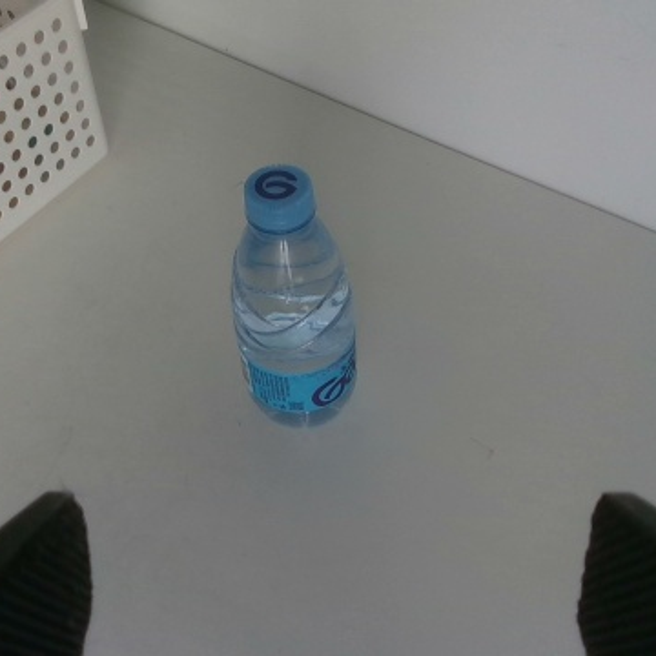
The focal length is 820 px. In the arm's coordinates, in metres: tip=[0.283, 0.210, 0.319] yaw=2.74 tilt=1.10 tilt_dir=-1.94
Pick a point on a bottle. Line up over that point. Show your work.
Bottle: pixel (297, 301)
Going straight down, the gripper lands: below the image
Error right in the image ≈ -0.019 m
Error up in the image ≈ 0.227 m
Image right, in the arm's axes = (cos(yaw), sin(yaw)) = (cos(2.74), sin(2.74)) = (-0.920, 0.391)
Image up, in the arm's axes = (-sin(yaw), cos(yaw)) = (-0.391, -0.920)
Move = error right · image right + error up · image up = -0.019 · (-0.920, 0.391) + 0.227 · (-0.391, -0.920) = (-0.071, -0.216) m
Goal = tip + move = (0.283, 0.210) + (-0.071, -0.216) = (0.212, -0.006) m
Distance to move = √((-0.071)² + (-0.216)²) = 0.227 m
Lined up before the move (within 0.02 m)? 0.227 ≥ 0.02, so no
